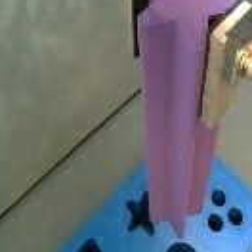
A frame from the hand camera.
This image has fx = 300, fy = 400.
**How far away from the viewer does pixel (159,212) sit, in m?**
It's about 0.225 m away.

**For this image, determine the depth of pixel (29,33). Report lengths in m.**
I'd estimate 0.430 m.

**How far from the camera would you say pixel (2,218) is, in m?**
I'd say 0.425 m.

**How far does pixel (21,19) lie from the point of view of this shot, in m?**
I'd say 0.426 m.

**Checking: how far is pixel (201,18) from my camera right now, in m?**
Around 0.129 m.

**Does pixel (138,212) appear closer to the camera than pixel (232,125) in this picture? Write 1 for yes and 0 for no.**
1

